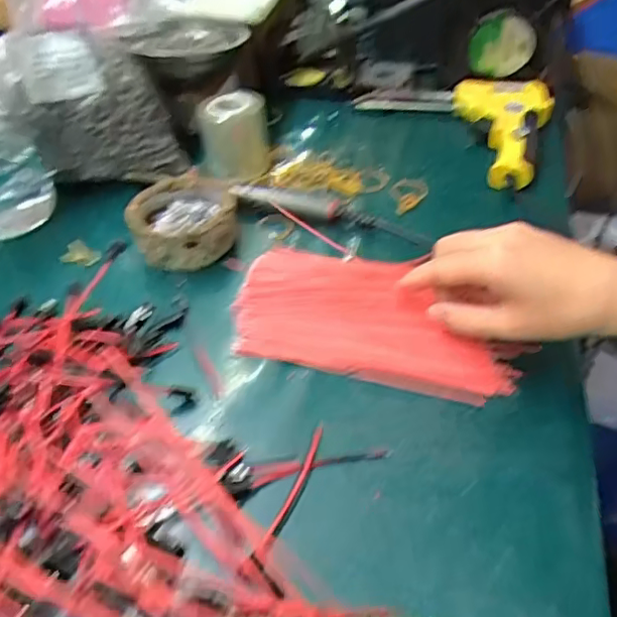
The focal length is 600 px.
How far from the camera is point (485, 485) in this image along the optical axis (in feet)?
1.144

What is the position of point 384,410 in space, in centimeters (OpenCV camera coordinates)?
(4.9, 6.6, 38.8)

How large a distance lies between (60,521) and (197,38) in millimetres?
519

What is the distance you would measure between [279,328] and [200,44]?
389mm

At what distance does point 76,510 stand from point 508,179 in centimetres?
43.2

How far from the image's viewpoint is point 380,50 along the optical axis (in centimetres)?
67.4

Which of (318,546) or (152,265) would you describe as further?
(152,265)

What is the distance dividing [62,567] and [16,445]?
0.241ft

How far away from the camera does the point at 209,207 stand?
51.2 cm

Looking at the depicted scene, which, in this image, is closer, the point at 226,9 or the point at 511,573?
the point at 511,573

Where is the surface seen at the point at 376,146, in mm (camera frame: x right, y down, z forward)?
(70, -166, 617)

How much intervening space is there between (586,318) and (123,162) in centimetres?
41.1

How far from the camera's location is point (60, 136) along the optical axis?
1.738 feet

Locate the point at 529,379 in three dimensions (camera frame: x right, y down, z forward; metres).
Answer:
(0.144, 0.046, 0.392)

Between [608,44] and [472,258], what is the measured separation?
0.737 m

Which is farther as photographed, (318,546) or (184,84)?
(184,84)

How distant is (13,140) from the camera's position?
21.42 inches

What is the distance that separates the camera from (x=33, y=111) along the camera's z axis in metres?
0.514

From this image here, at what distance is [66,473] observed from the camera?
0.333 metres

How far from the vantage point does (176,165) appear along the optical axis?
0.575 m

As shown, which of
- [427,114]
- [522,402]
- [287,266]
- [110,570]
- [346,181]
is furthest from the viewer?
[427,114]

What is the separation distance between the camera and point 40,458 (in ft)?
1.100

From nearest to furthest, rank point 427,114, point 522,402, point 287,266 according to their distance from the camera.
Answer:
point 522,402 < point 287,266 < point 427,114
